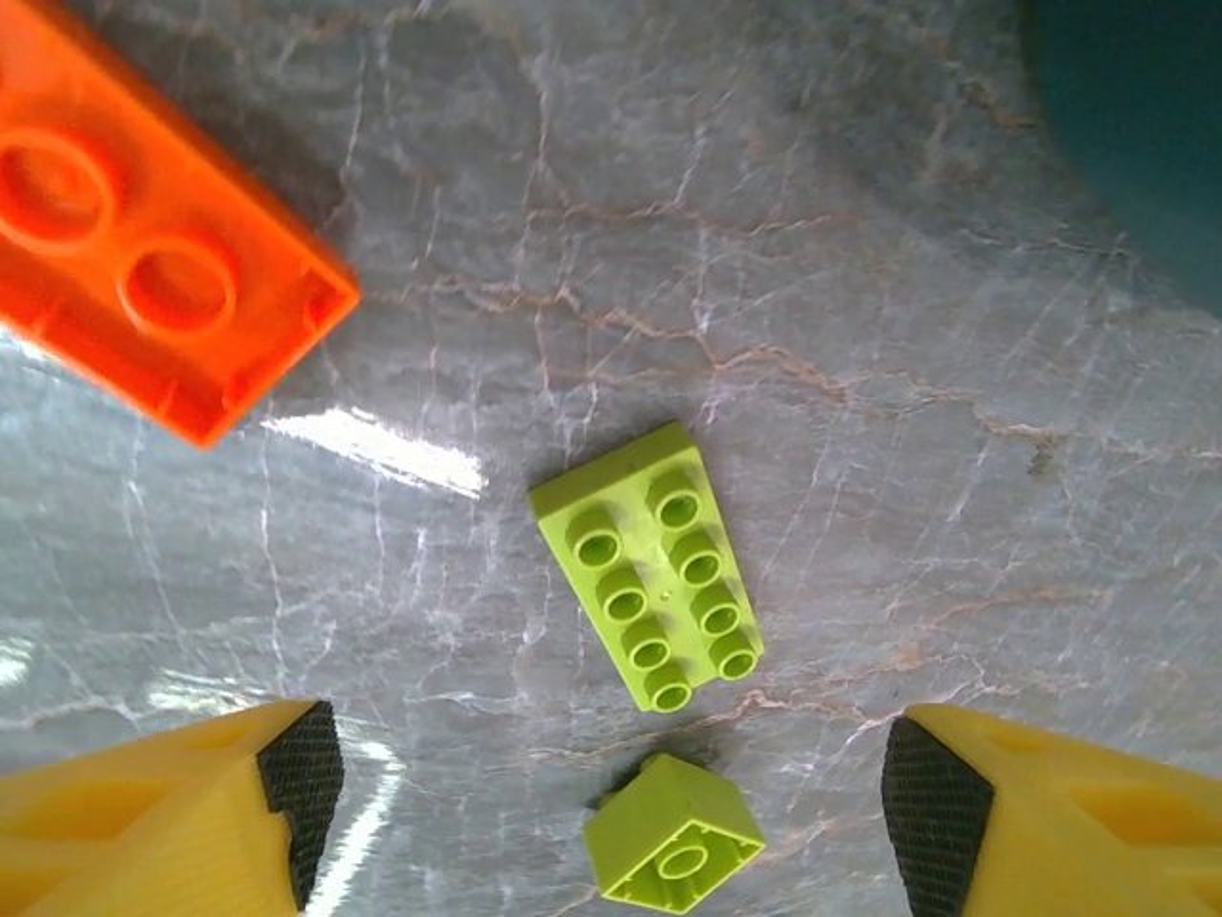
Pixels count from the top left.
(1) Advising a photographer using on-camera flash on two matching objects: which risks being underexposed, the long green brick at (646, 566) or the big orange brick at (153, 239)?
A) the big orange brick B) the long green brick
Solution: B
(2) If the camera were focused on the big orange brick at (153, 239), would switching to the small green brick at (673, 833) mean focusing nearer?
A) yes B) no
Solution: B
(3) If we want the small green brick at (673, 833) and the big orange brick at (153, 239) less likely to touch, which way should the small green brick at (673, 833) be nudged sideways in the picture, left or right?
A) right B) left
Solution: A
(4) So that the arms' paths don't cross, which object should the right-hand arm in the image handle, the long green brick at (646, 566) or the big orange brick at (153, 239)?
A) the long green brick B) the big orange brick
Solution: A
